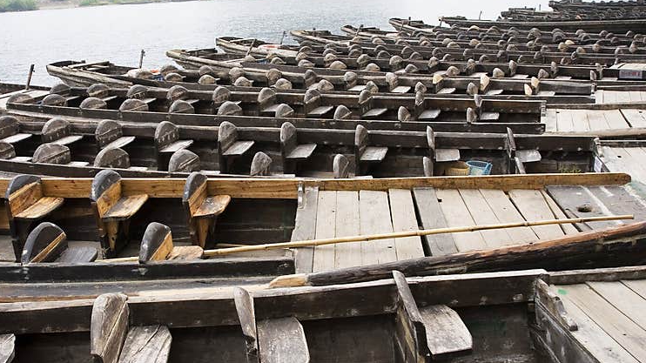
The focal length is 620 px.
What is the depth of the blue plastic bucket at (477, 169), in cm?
726.2
